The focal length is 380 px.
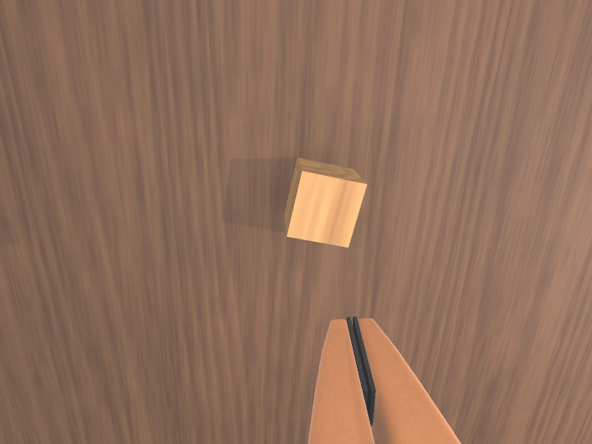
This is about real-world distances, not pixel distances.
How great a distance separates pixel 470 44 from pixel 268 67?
0.337 feet

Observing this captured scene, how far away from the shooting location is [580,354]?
0.900 ft

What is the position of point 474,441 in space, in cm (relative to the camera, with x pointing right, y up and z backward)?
(13.8, -17.0, -29.9)

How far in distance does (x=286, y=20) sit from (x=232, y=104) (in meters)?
0.048

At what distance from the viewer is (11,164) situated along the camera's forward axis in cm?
20.0

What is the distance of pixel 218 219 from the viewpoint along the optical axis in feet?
0.717

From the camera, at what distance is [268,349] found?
0.831 feet

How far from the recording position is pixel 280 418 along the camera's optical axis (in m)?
0.276

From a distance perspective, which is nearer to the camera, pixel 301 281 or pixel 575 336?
pixel 301 281

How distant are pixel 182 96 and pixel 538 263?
0.235m

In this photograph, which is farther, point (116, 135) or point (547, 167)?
point (547, 167)

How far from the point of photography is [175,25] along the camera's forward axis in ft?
0.597

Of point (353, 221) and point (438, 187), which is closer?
point (353, 221)

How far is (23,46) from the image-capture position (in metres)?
0.181

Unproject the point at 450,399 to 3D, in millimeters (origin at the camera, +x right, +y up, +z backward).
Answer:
(113, -130, -281)

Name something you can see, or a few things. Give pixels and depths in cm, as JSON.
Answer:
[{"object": "block", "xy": [323, 202], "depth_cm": 18.6}]

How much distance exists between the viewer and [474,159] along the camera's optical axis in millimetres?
216

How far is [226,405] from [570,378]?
25.0cm
